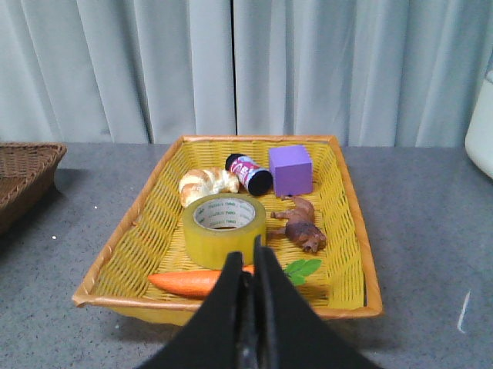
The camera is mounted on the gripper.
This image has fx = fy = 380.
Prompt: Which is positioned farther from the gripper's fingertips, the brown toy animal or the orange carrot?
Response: The brown toy animal.

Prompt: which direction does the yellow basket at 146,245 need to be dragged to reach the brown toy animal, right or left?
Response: Right.

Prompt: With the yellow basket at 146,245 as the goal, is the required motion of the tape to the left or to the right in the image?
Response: Left.

